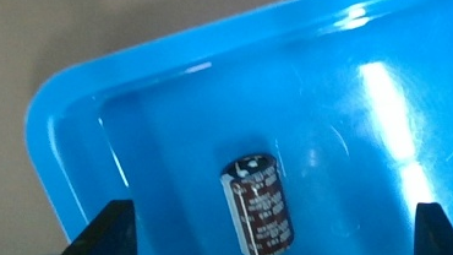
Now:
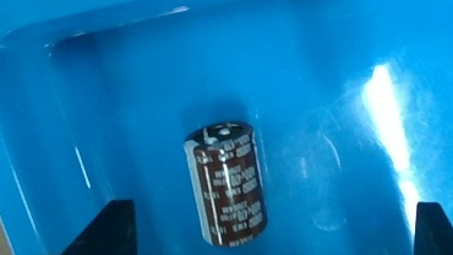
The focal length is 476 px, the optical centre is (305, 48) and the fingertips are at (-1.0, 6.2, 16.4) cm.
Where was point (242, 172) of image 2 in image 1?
[271, 198]
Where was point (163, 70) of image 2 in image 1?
[196, 115]
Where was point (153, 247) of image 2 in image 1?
out of view
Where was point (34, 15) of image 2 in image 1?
[91, 87]
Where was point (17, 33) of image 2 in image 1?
[76, 103]
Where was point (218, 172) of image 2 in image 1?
[252, 200]
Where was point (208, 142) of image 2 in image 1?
[241, 175]
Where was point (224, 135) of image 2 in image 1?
[253, 167]
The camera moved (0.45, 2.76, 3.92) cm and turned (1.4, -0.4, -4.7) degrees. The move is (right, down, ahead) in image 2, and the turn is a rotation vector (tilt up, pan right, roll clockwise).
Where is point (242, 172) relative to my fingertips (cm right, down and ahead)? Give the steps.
Match in image 1: (271, 198)
Lens distortion: small
Corrected for the turn = (271, 198) rotated by (-1.4, 0.4, 4.7) degrees = (261, 208)
Disparity in y = 208 − 172 = 36 px
Pixels from centre = 208 − 48 = 160 px
Depth = (focal length × move down − pixels from centre × move ahead) / disparity = (476 × 2.76 − 160 × 3.92) / 36 = (1313.76 − 627.2) / 36 = 686.56 / 36 = 19.1 cm
Right of the camera = (x − centre x) × depth / focal length = (242 − 305) × 19.1 / 476 = -2.5 cm
Down from the camera = (y − centre y) × depth / focal length = (172 − 48) × 19.1 / 476 = 5.0 cm
From the fingertips = (right, down, depth) − fingertips = (-2.5, 5.0, 19.1) − (-1.0, 6.2, 16.4) = (-1.5, -1.2, 2.7) cm
Would the fingertips close on that exact spot? no
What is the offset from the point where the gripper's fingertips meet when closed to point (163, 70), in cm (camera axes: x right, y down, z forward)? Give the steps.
Match in image 1: (196, 115)
Lens distortion: small
Corrected for the turn = (196, 115) rotated by (-1.4, 0.4, 4.7) degrees = (194, 118)
Disparity in y = 118 − 70 = 48 px
Pixels from centre = 118 − 48 = 70 px
Depth = (focal length × move down − pixels from centre × move ahead) / disparity = (476 × 2.76 − 70 × 3.92) / 48 = (1313.76 − 274.4) / 48 = 1039.36 / 48 = 21.7 cm
Right of the camera = (x − centre x) × depth / focal length = (163 − 305) × 21.7 / 476 = -6.5 cm
Down from the camera = (y − centre y) × depth / focal length = (70 − 48) × 21.7 / 476 = 1.0 cm
From the fingertips = (right, down, depth) − fingertips = (-6.5, 1.0, 21.7) − (-1.0, 6.2, 16.4) = (-5.5, -5.2, 5.3) cm
Would the fingertips close on that exact spot? no
